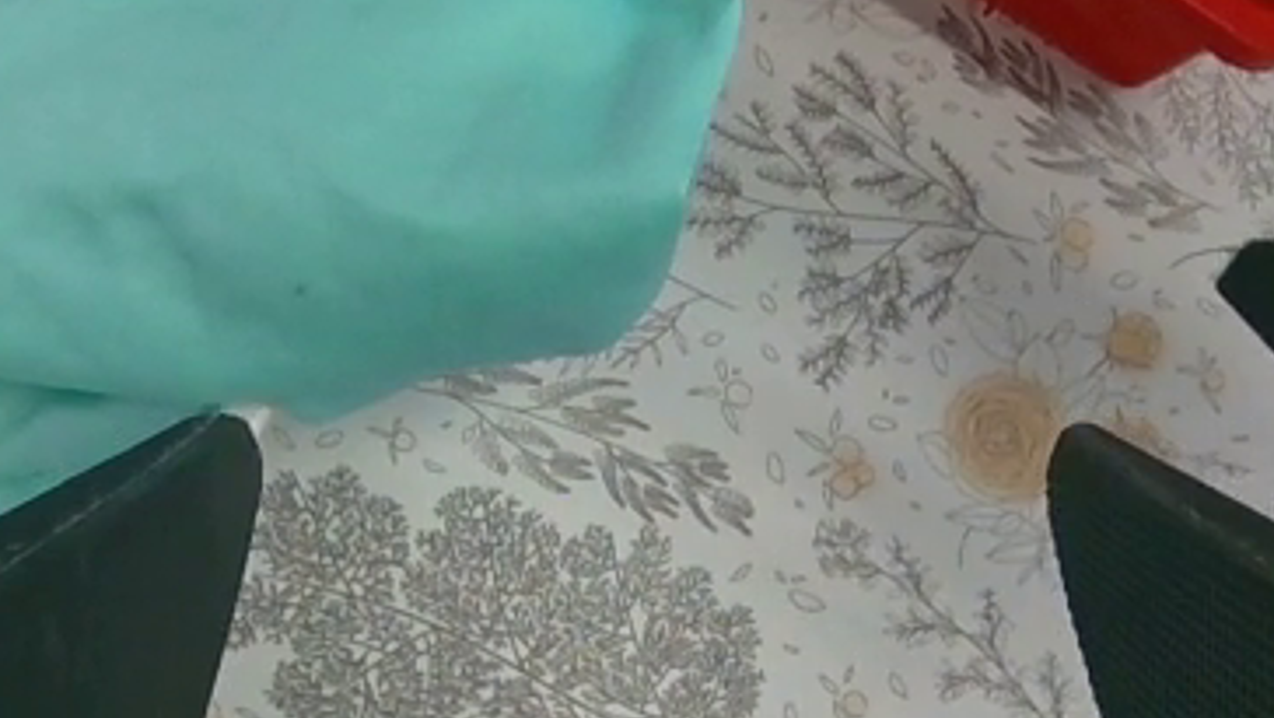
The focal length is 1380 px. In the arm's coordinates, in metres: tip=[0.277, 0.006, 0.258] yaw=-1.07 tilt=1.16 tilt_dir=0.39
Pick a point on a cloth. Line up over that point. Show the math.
Cloth: at (299, 99)
Going straight down, the gripper lands at: (429, 580)
Error right in the picture ≈ -0.042 m
Error up in the picture ≈ 0.084 m
Picture right, in the arm's axes = (cos(yaw), sin(yaw)) = (cos(-1.07), sin(-1.07)) = (0.480, -0.877)
Picture up, in the arm's axes = (-sin(yaw), cos(yaw)) = (0.877, 0.480)
Move = error right × picture right + error up × picture up = -0.042 × (0.480, -0.877) + 0.084 × (0.877, 0.480) = (0.054, 0.077) m
New position = tip + move = (0.277, 0.006) + (0.054, 0.077) = (0.331, 0.083) m
Length of the move = √(0.054² + 0.077²) = 0.094 m
Lined up to begin with (within 0.02 m)? 0.094 ≥ 0.02, so no
